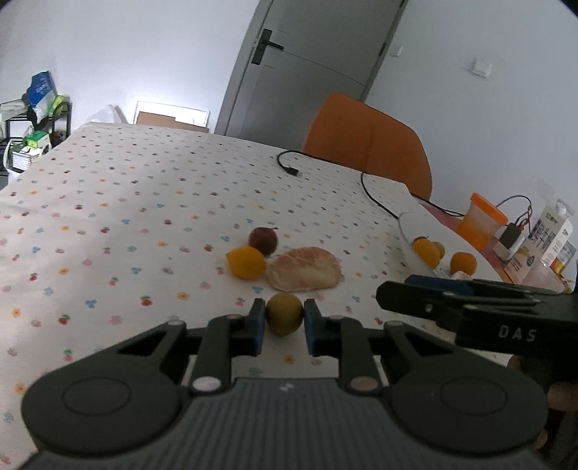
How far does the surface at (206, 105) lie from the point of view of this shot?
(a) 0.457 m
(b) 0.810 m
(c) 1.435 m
c

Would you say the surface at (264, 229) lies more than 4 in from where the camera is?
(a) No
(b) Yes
b

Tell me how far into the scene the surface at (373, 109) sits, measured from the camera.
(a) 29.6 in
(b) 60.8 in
a

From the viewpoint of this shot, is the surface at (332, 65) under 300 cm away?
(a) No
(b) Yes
b

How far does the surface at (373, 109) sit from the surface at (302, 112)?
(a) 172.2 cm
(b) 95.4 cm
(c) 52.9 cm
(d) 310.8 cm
b

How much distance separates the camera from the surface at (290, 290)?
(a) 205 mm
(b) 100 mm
a

